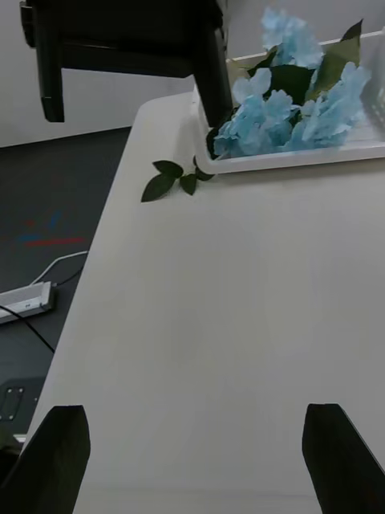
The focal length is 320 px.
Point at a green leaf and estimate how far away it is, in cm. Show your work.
Position in the image: (158, 186)
Endpoints: (143, 201), (168, 176)
Span in the image = √((168 − 143)² + (201 − 176)²) = 35 px
Physical span ≈ 6.7 cm
Distance from the camera = focal length × physical span ÷ span in the image = 320 × 6.7 ÷ 35 = 61.3 cm
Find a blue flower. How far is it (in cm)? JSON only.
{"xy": [293, 40], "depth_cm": 53.5}
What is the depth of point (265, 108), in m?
0.515
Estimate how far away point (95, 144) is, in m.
2.422
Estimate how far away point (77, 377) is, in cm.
37.3
